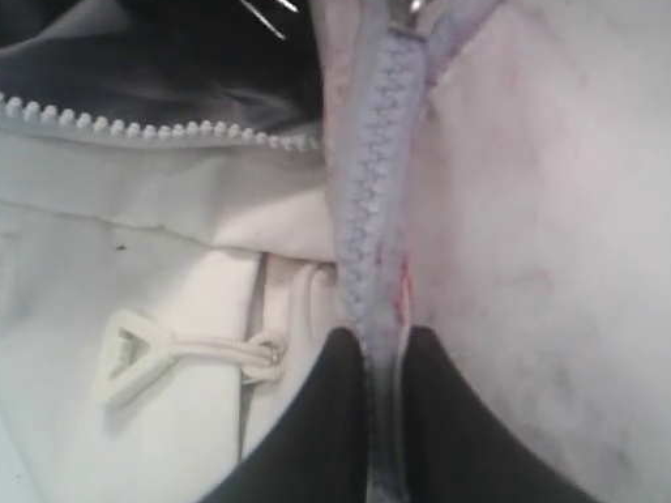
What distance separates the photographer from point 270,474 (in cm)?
7.6

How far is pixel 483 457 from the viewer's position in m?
0.08

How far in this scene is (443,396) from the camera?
0.299 feet

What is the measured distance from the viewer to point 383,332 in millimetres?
113

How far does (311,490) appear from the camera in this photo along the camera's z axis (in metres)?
0.07

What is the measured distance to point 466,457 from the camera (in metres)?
0.08

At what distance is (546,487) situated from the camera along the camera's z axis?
0.229ft

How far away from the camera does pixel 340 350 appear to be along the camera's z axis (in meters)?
0.11

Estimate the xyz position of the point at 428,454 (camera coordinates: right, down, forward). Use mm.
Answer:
(12, 25, 81)

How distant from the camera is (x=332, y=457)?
0.08 meters

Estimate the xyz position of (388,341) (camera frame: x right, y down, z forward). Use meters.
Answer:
(0.009, 0.016, 0.111)

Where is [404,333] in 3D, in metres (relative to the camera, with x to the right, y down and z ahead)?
(0.012, 0.014, 0.110)
